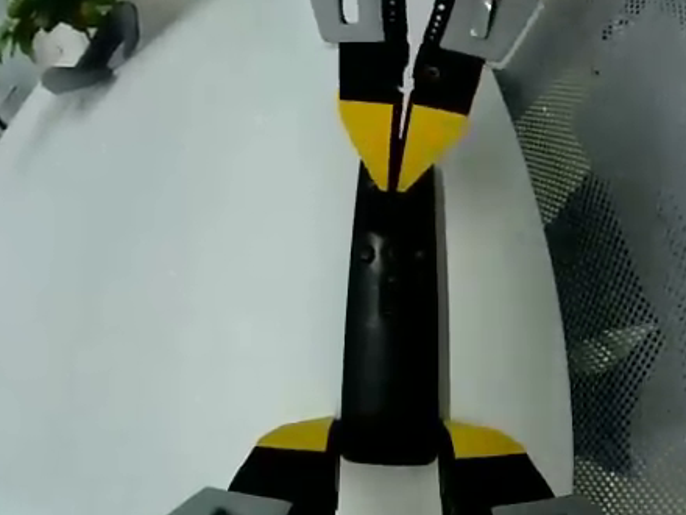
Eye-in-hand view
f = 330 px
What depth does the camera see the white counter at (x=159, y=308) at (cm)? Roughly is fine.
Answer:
Roughly 16 centimetres.
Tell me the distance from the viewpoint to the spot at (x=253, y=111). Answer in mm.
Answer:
Somewhere near 212 millimetres.
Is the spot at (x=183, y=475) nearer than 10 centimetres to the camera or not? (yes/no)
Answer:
no
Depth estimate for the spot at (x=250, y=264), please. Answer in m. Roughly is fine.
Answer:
Looks like 0.16 metres.
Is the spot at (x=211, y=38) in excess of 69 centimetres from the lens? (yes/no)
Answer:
no
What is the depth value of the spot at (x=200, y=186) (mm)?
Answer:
190 millimetres or so.
